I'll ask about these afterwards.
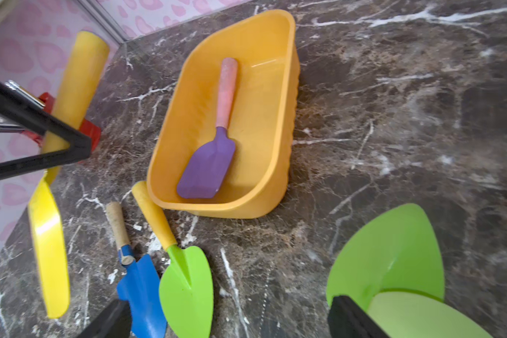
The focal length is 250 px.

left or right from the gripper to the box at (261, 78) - Right
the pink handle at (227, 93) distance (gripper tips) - 29 cm
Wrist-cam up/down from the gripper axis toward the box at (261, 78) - Up
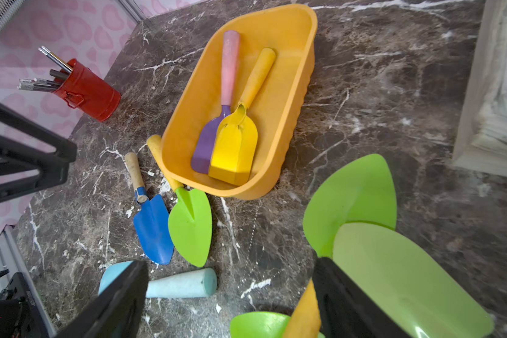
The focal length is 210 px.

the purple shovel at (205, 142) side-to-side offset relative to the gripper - Left by 3 cm
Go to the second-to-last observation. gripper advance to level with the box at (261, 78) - 31 cm
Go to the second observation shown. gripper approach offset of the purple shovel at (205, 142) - 22 cm
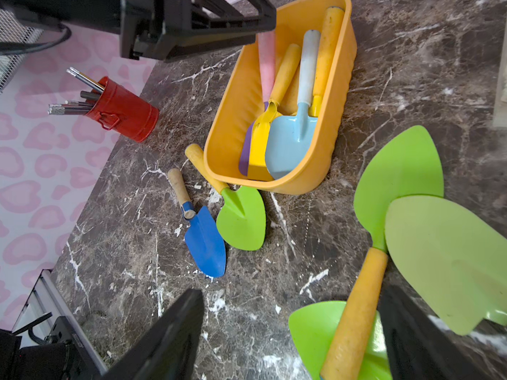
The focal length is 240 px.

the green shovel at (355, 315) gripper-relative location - Right by 5 cm / down by 9 cm / forward by 6 cm
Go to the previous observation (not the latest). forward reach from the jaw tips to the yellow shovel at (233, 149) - 18 cm
